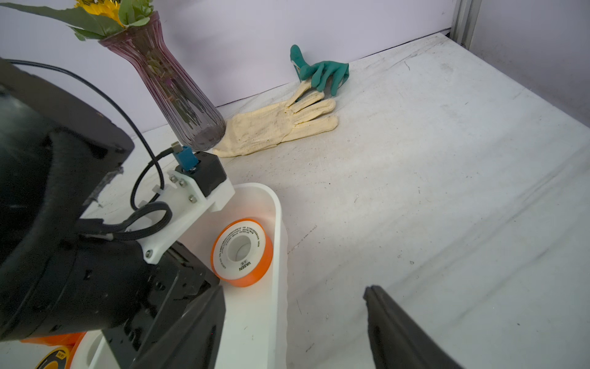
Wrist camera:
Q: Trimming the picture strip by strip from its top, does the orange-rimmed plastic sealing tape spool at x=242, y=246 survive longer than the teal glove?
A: yes
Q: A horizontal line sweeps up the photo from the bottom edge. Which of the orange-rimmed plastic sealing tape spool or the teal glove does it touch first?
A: the orange-rimmed plastic sealing tape spool
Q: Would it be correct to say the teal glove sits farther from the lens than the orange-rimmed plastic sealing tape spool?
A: yes
